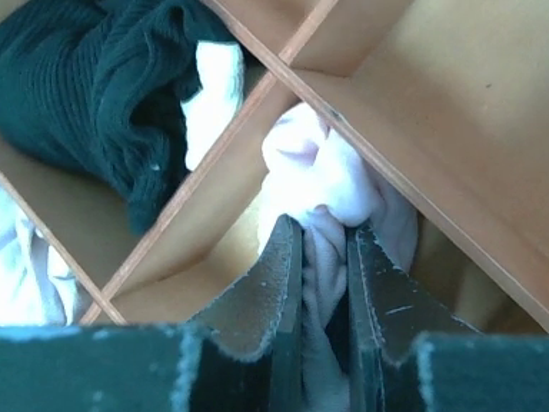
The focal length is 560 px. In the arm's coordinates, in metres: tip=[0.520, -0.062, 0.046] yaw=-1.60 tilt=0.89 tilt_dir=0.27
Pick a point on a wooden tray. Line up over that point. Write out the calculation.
Wooden tray: pixel (525, 6)
Spot straight below the gripper: (356, 215)
Error right in the picture: about 0.049 m
Error up in the picture: about 0.058 m
Picture right, in the arm's axes = (cos(yaw), sin(yaw)) = (cos(-1.60), sin(-1.60)) = (-0.029, -1.000)
Picture up, in the arm's axes = (-sin(yaw), cos(yaw)) = (1.000, -0.029)
Move = error right * picture right + error up * picture up = 0.049 * (-0.029, -1.000) + 0.058 * (1.000, -0.029) = (0.057, -0.051) m
New position = tip + move = (0.520, -0.062) + (0.057, -0.051) = (0.577, -0.113) m
Distance to move = sqrt(0.057^2 + (-0.051)^2) = 0.076 m
Lined up before the move (within 0.02 m)? 0.076 >= 0.02, so no
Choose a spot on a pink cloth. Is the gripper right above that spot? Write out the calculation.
Pink cloth: pixel (319, 182)
Spot straight below the gripper: (356, 215)
Error right in the picture: about 0.004 m
Error up in the picture: about 0.013 m
Picture right, in the arm's axes = (cos(yaw), sin(yaw)) = (cos(-1.60), sin(-1.60)) = (-0.029, -1.000)
Picture up, in the arm's axes = (-sin(yaw), cos(yaw)) = (1.000, -0.029)
Move = error right * picture right + error up * picture up = 0.004 * (-0.029, -1.000) + 0.013 * (1.000, -0.029) = (0.013, -0.004) m
New position = tip + move = (0.520, -0.062) + (0.013, -0.004) = (0.533, -0.066) m
Distance to move = sqrt(0.013^2 + (-0.004)^2) = 0.014 m
Lined up (within 0.02 m)? 0.014 < 0.02, so yes
